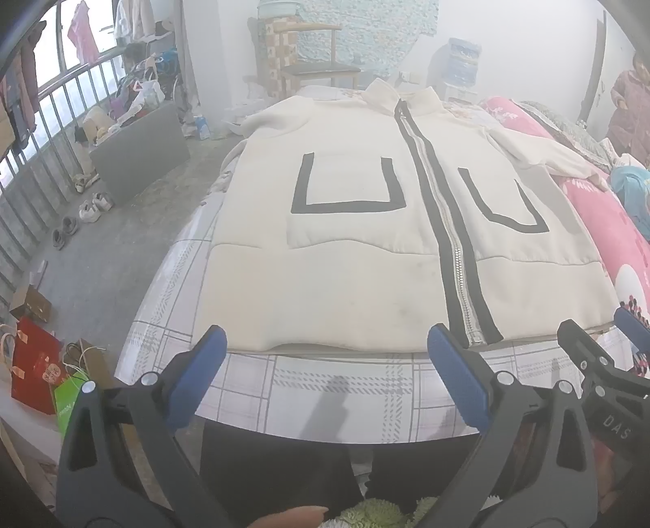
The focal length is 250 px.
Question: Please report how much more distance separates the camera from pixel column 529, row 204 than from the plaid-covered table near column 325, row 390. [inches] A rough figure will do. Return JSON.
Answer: {"value_in": 5}

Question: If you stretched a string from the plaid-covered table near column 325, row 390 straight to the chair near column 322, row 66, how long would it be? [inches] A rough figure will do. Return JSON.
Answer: {"value_in": 65}

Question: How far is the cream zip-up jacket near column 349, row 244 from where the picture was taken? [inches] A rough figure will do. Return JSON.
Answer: {"value_in": 9}

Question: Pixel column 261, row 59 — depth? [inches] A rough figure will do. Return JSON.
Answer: {"value_in": 58}

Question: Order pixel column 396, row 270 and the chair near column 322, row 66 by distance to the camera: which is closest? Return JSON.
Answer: {"value": "pixel column 396, row 270"}

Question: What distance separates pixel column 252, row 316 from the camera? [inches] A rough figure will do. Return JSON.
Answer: {"value_in": 7}

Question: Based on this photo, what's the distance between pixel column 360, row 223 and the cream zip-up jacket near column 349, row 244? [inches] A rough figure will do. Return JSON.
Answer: {"value_in": 1}

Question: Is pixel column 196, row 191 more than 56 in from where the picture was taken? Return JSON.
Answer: {"value": false}

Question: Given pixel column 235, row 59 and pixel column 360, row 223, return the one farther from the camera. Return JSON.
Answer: {"value": "pixel column 235, row 59"}

